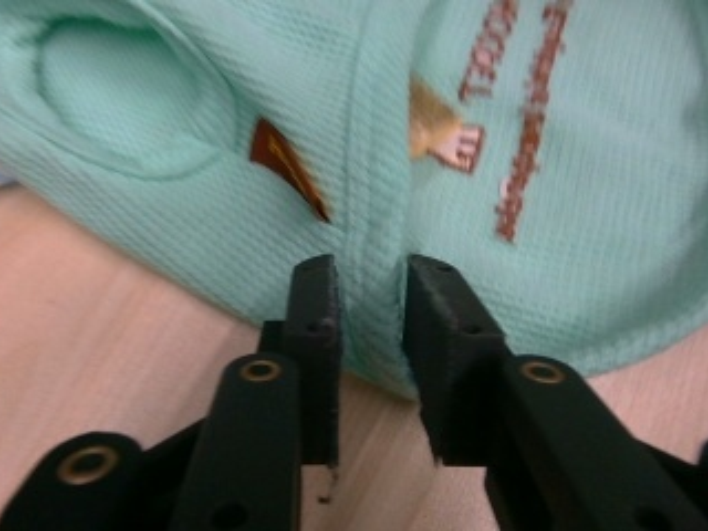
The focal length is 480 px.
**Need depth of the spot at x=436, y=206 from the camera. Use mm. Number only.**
118

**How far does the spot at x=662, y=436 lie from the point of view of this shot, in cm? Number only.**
11.8

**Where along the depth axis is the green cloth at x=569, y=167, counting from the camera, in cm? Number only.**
14.1

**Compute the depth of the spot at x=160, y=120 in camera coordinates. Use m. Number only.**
0.124

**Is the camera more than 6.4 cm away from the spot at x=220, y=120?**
Yes

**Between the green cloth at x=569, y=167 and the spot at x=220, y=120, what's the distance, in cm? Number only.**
9.9

